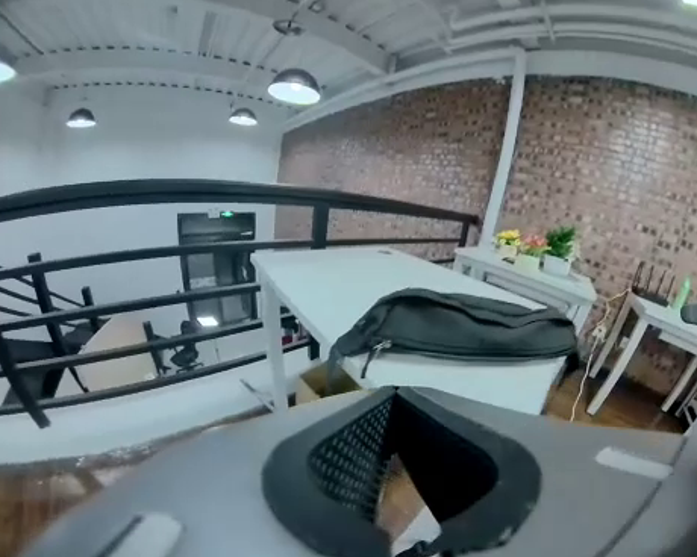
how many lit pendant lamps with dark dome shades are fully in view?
Three dome lamps are fully in view.
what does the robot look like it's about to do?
Probably handling the bag on the table
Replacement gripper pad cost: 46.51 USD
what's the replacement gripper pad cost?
The replacement gripper pad costs 46.51 USD.
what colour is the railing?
The railing is black.
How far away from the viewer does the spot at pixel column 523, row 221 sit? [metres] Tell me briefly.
In camera coordinates, the spot at pixel column 523, row 221 has a depth of 1.513 metres.
